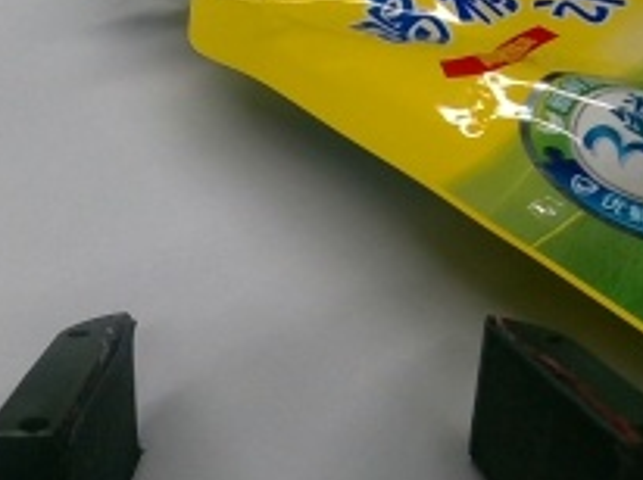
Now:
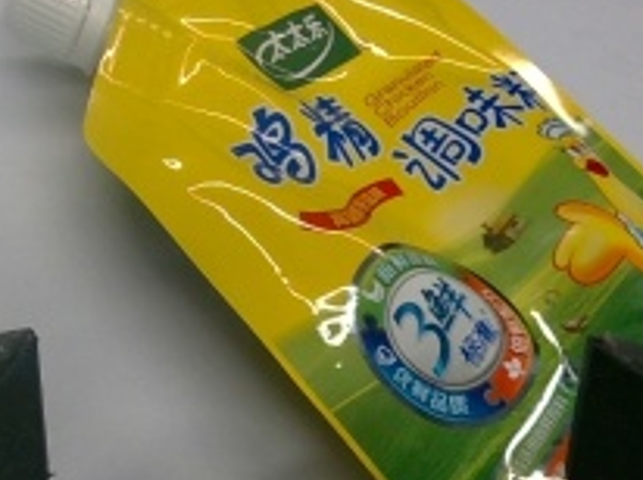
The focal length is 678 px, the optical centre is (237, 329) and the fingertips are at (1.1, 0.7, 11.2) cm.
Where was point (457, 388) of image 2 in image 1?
out of view
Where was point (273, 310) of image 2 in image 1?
[435, 157]
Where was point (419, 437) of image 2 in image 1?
out of view
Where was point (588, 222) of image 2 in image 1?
out of view
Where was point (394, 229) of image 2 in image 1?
[558, 64]
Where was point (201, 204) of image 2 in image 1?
[328, 75]
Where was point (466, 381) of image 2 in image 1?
out of view
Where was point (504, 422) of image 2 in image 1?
out of view
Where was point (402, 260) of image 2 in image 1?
[577, 84]
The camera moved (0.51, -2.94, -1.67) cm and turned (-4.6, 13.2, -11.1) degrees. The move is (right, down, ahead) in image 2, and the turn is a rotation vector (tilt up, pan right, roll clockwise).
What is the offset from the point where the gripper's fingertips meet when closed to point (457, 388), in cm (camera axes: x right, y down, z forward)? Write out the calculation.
In image 1: out of view, so can't triangulate
Estimated depth ~ 13.9 cm
Right of the camera = (x - centre x) * depth / focal length = (457 - 237) * 13.9 / 678 = 4.5 cm
Down from the camera = (y - centre y) * depth / focal length = (388 - 329) * 13.9 / 678 = 1.2 cm
From the fingertips = (right, down, depth) - fingertips = (4.5, 1.2, 13.9) - (1.1, 0.7, 11.2) = (3.4, 0.5, 2.7) cm
Between the fingers? no
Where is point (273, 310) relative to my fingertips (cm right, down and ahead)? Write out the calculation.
In image 1: (435, 157)
Lens distortion: small
Without the rotation = (435, 157) rotated by (4.6, -13.2, 11.1) degrees = (310, 133)
Shift in y = 133 - 310 = -177 px
Pixels from centre = 133 - 329 = -196 px
Depth = (focal length * move down - pixels from centre * move ahead) / shift = (678 * (-2.94) - (-196) * (-1.67)) / (-177) = (-1993.32 - 327.32) / (-177) = -2320.64 / (-177) = 13.1 cm
Right of the camera = (x - centre x) * depth / focal length = (273 - 237) * 13.1 / 678 = 0.7 cm
Down from the camera = (y - centre y) * depth / focal length = (310 - 329) * 13.1 / 678 = -0.4 cm
From the fingertips = (right, down, depth) - fingertips = (0.7, -0.4, 13.1) - (1.1, 0.7, 11.2) = (-0.4, -1.1, 1.9) cm
Between the fingers? no
